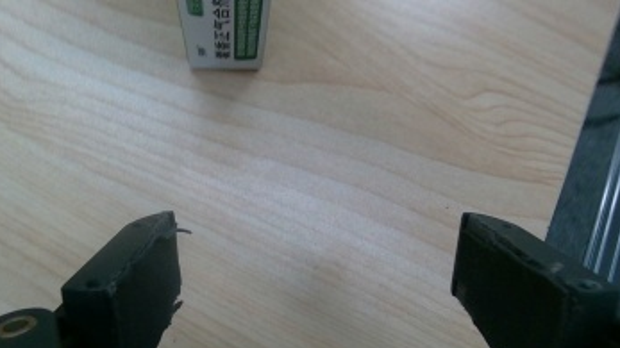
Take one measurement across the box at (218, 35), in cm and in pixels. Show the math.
Actual span ~ 2.8 cm
Edges: (183, 35), (265, 35)
Span in pixels = 265 - 183 = 82 px
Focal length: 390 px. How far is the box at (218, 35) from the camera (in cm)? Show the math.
Distance = focal length * actual span / span in pixels = 390 * 2.8 / 82 = 13.3 cm
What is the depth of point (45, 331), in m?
0.061
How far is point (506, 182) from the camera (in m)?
0.163
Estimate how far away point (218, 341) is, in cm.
13.3
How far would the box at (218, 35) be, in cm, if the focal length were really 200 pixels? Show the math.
Distance = focal length * actual span / span in pixels = 200 * 2.8 / 82 = 6.8 cm
